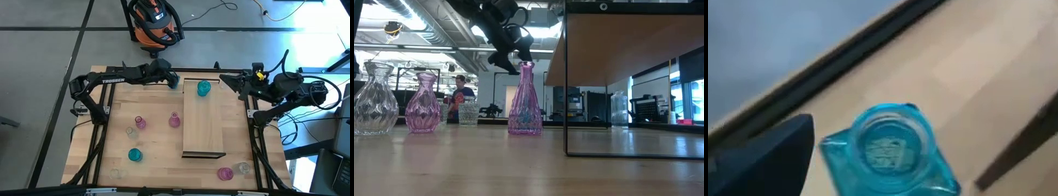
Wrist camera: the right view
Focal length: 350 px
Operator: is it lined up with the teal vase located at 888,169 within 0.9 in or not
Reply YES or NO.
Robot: NO.
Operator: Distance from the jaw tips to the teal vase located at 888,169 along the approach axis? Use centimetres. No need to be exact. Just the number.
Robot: 5
